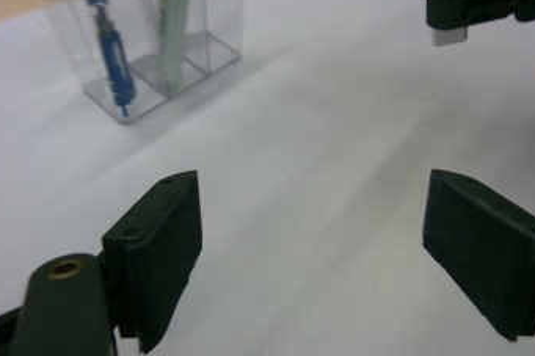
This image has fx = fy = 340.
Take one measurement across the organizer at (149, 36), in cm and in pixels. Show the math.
Actual span ≈ 13.2 cm
Edge pixels: (66, 51), (239, 51)
Span in pixels = 239 - 66 = 173 px
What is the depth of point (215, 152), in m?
0.247
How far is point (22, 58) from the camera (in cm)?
28.0
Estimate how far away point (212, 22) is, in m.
0.256
